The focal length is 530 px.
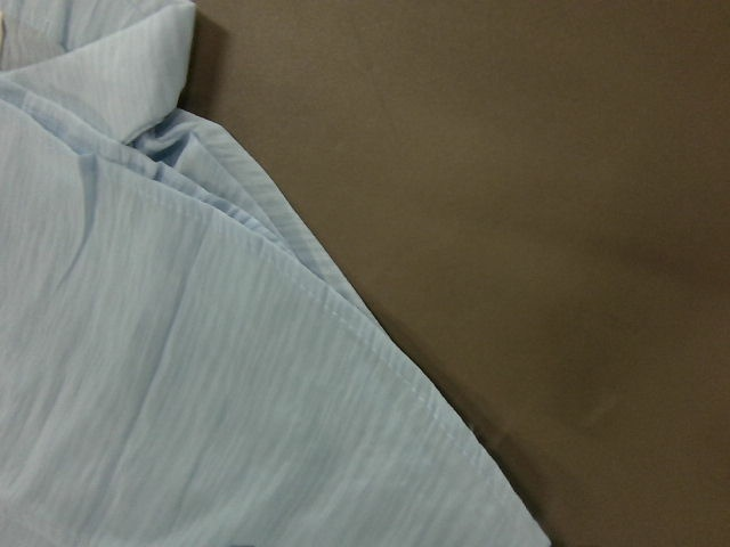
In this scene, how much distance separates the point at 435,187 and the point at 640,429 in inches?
3.81

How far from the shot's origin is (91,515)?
224mm

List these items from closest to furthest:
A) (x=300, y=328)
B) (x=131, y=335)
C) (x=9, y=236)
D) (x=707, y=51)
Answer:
(x=707, y=51)
(x=300, y=328)
(x=131, y=335)
(x=9, y=236)

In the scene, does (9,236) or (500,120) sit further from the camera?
(9,236)

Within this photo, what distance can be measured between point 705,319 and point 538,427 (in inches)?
2.28

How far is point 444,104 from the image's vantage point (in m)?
0.171

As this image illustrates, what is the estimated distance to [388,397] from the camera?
179 millimetres

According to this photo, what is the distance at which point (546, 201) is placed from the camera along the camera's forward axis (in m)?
0.163

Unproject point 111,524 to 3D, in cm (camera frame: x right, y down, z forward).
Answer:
(-10.7, 10.6, 22.1)

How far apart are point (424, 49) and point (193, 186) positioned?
0.097 m

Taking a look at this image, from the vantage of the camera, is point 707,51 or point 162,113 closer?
point 707,51

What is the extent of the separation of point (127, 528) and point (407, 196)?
178 millimetres

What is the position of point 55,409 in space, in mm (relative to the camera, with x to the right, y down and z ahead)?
(-135, 60, 228)

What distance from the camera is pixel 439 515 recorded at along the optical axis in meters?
0.175

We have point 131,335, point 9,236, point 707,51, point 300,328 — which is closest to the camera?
point 707,51

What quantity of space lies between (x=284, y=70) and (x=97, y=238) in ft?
0.340

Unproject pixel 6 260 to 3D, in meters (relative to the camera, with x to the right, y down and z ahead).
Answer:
(-0.160, -0.005, 0.234)

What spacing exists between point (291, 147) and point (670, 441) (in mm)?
154

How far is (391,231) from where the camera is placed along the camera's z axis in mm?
179

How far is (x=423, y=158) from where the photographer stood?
6.87 inches

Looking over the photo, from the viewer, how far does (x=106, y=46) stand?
208 millimetres

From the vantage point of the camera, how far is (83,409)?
22.2 centimetres

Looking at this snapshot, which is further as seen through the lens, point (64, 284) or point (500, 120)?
point (64, 284)
